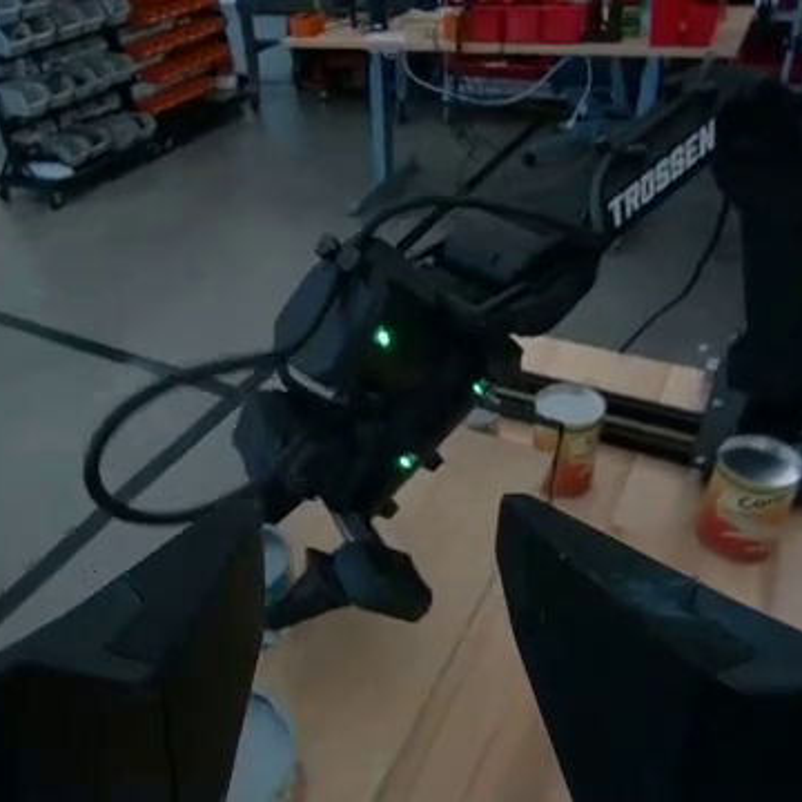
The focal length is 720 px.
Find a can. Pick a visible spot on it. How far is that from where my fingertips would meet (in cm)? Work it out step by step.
Where the fingertips would meet: at (396, 533), depth ≈ 11.0 cm
Can: at (758, 471), depth ≈ 63.3 cm
Ahead = object depth - fingertip depth = 63.3 - 11.0 = 52.3 cm
Right of the fingertips ≈ 36.9 cm
Down from the fingertips ≈ 3.7 cm
Straight-line distance = sqrt(ahead^2 + right^2 + down^2) = sqrt(52.3^2 + 36.9^2 + 3.7^2) = 64.1 cm
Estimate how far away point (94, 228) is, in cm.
376.8
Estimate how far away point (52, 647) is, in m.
0.062
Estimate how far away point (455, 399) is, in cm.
39.8
